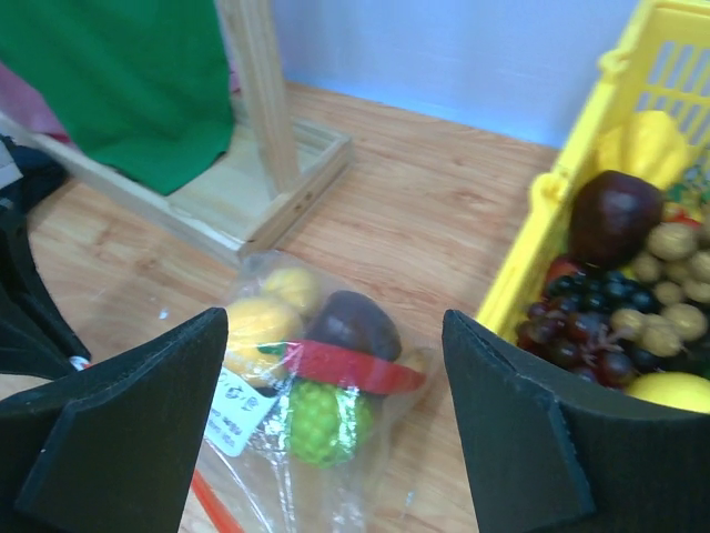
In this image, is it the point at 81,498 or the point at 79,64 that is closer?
the point at 81,498

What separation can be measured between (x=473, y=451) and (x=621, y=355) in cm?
23.1

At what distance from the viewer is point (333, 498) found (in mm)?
371

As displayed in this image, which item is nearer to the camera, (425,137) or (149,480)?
(149,480)

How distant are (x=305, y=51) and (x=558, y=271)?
1.871 ft

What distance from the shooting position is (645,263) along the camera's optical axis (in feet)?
1.134

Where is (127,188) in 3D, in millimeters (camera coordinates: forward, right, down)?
(556, -292, -98)

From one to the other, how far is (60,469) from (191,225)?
47.6cm

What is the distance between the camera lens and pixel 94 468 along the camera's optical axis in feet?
0.243

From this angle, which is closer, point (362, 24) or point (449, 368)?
point (449, 368)

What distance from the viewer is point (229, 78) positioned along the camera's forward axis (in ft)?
2.149

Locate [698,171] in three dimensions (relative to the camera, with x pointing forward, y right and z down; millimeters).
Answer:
(458, 372, -99)

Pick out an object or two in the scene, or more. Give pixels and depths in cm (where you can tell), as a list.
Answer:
- red pepper [355, 370]: 35.2 cm
- bag [333, 466]
- green bumpy ball [322, 423]: 33.8 cm

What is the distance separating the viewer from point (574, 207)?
1.253 feet

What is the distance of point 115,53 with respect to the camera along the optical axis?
0.523 m

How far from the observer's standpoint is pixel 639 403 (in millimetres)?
73

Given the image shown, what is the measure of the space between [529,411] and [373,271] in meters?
0.446

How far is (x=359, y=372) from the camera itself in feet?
1.155
